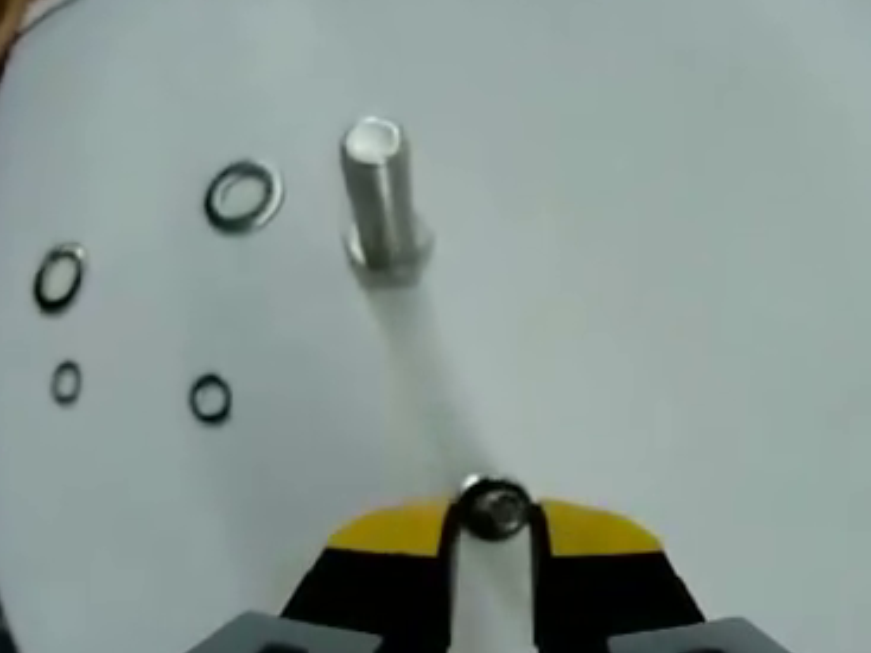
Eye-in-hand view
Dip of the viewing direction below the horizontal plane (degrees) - 71°
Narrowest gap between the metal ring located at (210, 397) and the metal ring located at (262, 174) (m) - 0.060 m
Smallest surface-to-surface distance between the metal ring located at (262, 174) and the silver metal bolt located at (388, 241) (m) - 0.036 m
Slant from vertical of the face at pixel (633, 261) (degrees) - 90°
